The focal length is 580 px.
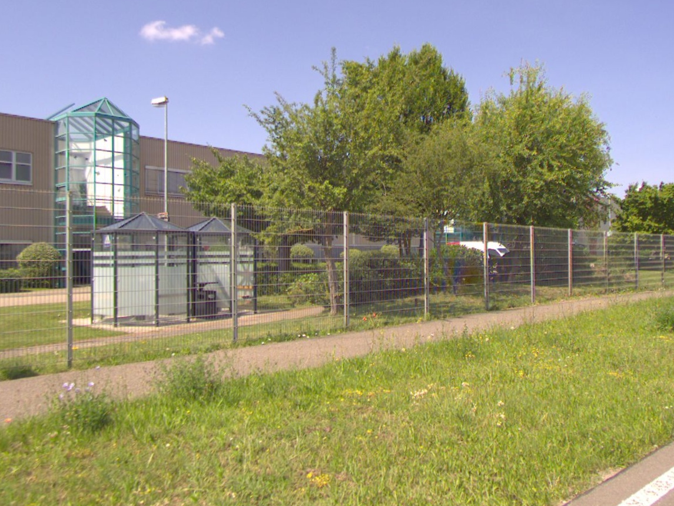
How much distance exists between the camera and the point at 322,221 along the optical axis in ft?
41.3

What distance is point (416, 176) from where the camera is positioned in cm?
1630

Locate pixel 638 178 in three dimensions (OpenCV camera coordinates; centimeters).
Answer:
(2523, -600, 5004)

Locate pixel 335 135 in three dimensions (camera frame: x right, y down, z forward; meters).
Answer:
(-0.04, -2.18, 11.24)

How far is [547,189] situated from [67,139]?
1155 inches

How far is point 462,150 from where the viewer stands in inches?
626

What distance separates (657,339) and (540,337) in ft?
6.23

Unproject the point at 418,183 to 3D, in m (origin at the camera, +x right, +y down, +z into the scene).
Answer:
(2.09, -1.73, 15.15)

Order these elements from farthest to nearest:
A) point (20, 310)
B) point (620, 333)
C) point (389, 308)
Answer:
point (20, 310) > point (389, 308) > point (620, 333)

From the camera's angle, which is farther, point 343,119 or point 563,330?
point 343,119

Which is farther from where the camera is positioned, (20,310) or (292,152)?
(20,310)

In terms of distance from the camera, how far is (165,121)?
23.6 m

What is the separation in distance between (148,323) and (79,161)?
111ft

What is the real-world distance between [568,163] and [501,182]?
258 cm

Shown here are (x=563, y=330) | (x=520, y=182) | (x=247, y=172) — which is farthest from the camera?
(x=247, y=172)

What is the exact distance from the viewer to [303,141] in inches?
451

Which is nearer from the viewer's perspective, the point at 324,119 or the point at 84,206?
the point at 324,119

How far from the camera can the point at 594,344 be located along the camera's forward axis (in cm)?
876

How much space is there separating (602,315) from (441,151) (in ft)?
19.8

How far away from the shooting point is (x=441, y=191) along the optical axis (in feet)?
51.6

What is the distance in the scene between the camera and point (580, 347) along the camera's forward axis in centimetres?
868

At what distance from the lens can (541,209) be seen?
20.9 metres

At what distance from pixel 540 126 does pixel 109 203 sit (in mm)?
32403
